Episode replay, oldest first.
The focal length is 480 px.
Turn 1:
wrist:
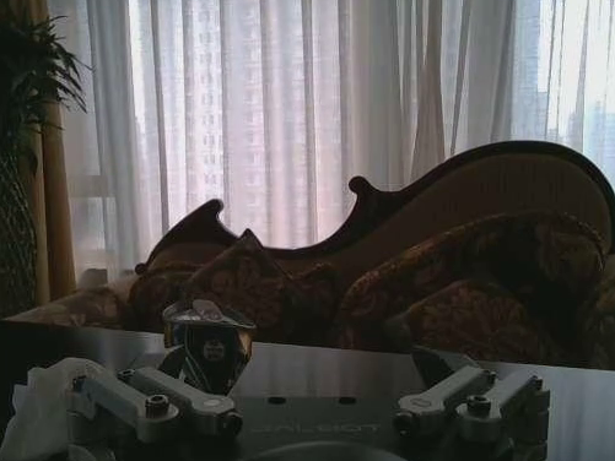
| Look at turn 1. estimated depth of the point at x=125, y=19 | 2.43 m. |
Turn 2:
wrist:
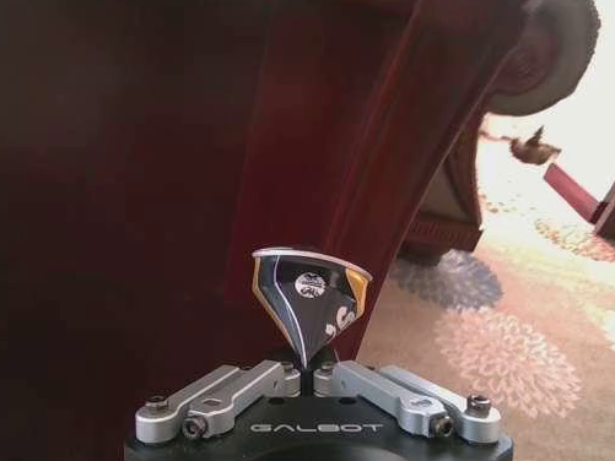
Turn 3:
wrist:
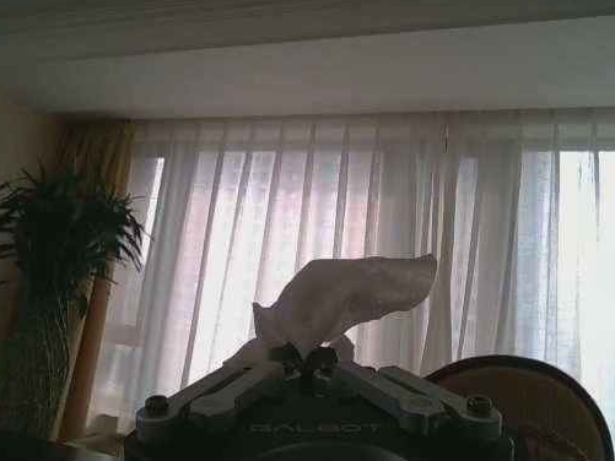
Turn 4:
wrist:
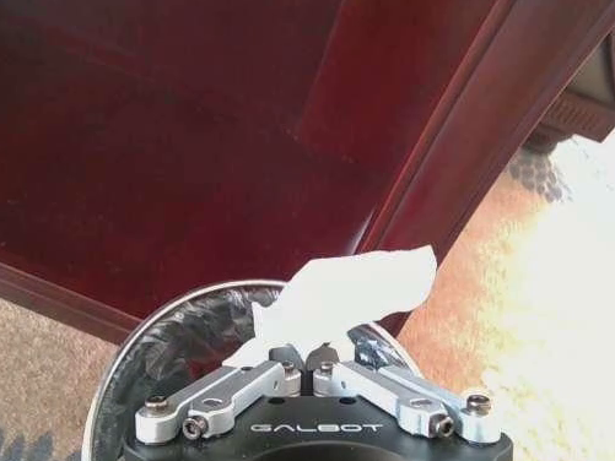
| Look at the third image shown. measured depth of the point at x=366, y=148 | 2.73 m. |
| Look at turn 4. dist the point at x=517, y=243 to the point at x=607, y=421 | 0.36 m. |
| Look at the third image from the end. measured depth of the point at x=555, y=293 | 1.54 m. |
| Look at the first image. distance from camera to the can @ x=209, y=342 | 0.25 m. |
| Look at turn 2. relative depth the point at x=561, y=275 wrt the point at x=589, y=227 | -0.46 m. |
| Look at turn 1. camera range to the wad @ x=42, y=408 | 0.28 m. |
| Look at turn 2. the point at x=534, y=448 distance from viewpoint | 0.96 m. |
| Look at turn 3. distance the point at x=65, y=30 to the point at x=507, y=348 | 2.64 m. |
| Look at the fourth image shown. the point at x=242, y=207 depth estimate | 0.70 m. |
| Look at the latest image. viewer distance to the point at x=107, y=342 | 0.58 m. |
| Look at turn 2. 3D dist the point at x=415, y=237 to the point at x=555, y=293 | 0.53 m. |
